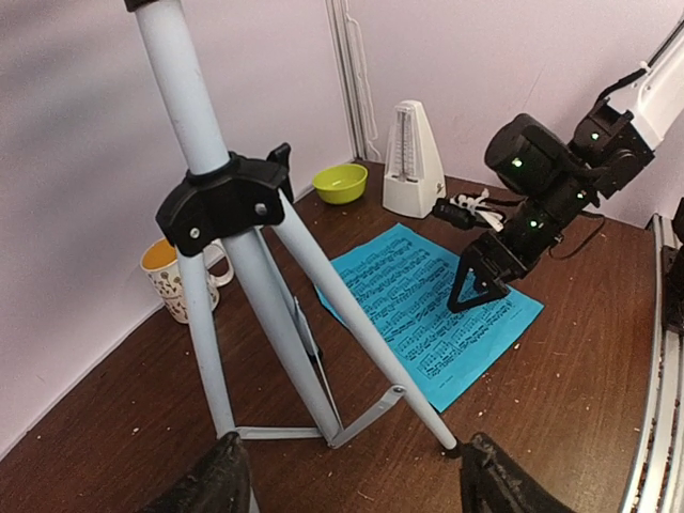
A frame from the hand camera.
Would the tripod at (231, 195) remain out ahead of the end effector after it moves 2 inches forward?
Yes.

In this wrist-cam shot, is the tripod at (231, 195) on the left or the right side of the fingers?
Left.

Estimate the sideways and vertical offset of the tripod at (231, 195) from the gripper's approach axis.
Left 2.1 inches, then up 2.2 inches.

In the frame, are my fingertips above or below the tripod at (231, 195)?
Below.

